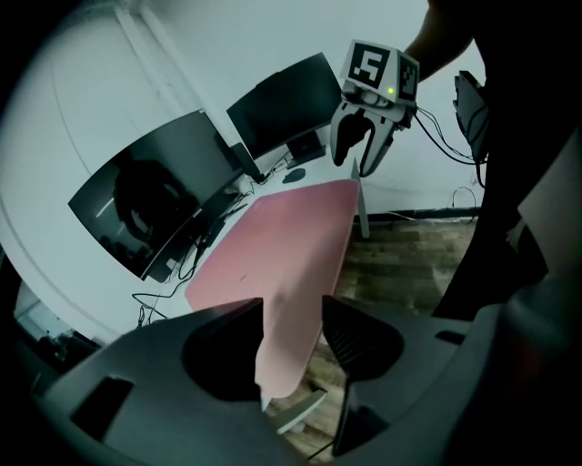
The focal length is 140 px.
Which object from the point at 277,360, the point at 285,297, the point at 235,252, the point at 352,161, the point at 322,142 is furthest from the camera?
the point at 322,142

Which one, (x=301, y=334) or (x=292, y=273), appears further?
(x=292, y=273)

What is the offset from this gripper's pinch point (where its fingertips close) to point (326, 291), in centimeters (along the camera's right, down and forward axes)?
(3.9, 2.4, 6.2)

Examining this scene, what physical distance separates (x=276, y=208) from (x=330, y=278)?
0.28 m

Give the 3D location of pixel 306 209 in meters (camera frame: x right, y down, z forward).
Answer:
(0.038, -0.058, 0.327)

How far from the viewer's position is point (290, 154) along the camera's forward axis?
852mm

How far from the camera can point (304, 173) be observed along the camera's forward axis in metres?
0.49

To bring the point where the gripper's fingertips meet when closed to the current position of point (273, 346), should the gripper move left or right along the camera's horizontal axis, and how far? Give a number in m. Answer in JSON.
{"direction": "left", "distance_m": 0.031}

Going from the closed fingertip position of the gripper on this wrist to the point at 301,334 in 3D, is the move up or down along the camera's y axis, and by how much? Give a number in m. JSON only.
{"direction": "down", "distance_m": 0.070}

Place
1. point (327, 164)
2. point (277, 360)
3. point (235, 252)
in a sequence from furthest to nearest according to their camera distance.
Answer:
point (327, 164) → point (235, 252) → point (277, 360)

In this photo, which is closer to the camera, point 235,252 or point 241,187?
point 235,252

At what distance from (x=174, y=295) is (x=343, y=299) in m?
0.53

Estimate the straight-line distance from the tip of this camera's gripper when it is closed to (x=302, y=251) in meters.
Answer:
0.13

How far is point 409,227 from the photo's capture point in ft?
2.97

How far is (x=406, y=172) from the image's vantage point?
0.71 m

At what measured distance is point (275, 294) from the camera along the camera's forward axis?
20.3cm

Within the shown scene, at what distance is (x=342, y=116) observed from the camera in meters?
0.17

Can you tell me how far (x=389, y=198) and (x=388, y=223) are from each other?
0.23 meters

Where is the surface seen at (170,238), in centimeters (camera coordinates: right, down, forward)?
(-42.1, 1.4, 38.9)

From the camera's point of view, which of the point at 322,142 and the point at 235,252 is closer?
the point at 235,252

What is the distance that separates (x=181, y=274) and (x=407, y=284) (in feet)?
3.92

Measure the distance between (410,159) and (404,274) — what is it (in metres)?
0.75

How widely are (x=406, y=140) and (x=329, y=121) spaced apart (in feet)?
1.82

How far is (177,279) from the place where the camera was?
414 mm

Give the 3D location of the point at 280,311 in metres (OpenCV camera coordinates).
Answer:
(-0.015, 0.110, 0.179)

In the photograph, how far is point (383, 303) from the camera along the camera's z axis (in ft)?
2.28

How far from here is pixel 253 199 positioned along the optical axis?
0.58 metres
